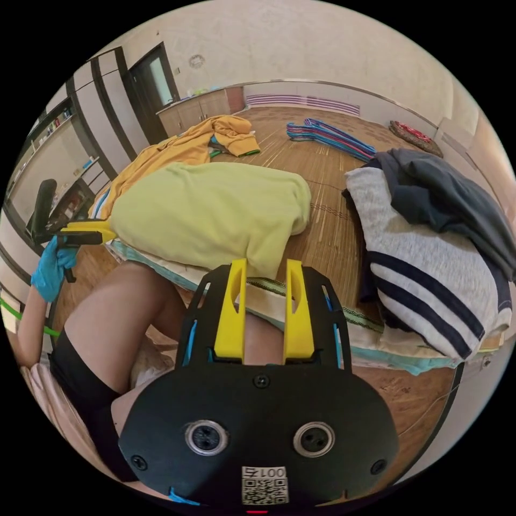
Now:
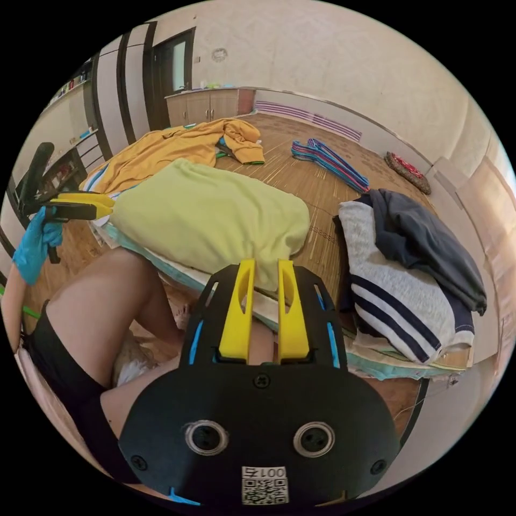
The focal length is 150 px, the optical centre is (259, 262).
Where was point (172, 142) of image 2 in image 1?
[166, 152]
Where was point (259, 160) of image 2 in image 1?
[254, 149]
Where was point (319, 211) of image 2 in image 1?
[325, 188]
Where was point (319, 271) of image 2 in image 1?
[331, 254]
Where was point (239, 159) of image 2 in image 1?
[233, 153]
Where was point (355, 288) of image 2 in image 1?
[376, 268]
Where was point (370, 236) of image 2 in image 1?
[384, 200]
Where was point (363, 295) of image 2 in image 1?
[387, 276]
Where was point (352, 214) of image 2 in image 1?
[361, 181]
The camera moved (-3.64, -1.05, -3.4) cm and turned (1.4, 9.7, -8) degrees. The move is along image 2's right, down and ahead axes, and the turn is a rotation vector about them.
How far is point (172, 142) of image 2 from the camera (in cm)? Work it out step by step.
In image 1: (166, 152)
Lens distortion: too large to triangulate
Depth by eye ≈ 40.0 cm
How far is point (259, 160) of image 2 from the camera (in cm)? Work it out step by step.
In image 1: (254, 149)
Lens distortion: too large to triangulate
Depth by eye ≈ 44.3 cm
